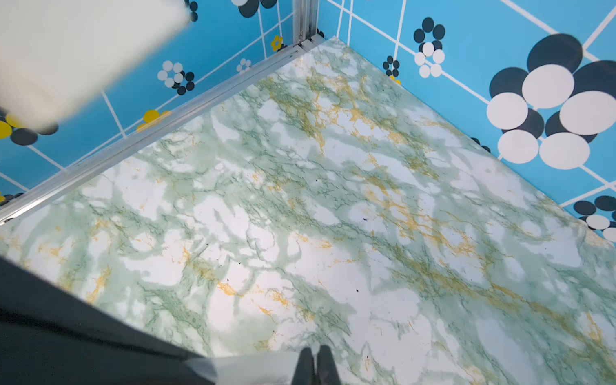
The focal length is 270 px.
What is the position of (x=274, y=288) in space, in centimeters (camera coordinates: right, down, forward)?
(-4.4, 11.8, 35.2)

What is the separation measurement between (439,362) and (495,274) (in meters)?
0.145

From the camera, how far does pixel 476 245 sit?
40.1 cm

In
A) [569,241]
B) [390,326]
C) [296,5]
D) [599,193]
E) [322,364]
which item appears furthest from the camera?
[296,5]

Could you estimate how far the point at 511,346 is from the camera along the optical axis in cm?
33.9

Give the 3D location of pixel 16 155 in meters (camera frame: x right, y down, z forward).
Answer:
(-0.411, -0.047, 0.382)

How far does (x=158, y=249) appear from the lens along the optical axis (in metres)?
0.364

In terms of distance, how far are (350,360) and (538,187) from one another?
394mm

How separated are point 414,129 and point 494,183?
0.499ft

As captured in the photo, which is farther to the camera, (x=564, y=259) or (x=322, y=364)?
(x=564, y=259)

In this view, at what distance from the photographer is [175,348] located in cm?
9.5

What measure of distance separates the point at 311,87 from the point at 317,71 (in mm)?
45

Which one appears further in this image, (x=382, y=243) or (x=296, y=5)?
(x=296, y=5)

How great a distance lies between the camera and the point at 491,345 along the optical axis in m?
0.337

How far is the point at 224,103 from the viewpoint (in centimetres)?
49.8

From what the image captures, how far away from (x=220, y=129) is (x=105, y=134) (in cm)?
18.8

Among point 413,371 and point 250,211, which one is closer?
point 413,371

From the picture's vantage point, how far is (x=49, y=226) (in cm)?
37.0

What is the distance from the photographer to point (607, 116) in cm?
34.1

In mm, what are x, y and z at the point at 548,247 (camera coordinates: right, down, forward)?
(357, 77, 407)

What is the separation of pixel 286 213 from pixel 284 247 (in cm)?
5.0

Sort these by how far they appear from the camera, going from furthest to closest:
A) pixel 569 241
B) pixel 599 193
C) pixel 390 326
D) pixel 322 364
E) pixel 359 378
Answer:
pixel 569 241 > pixel 599 193 > pixel 390 326 > pixel 359 378 > pixel 322 364

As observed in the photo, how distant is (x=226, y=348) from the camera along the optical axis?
1.035 feet
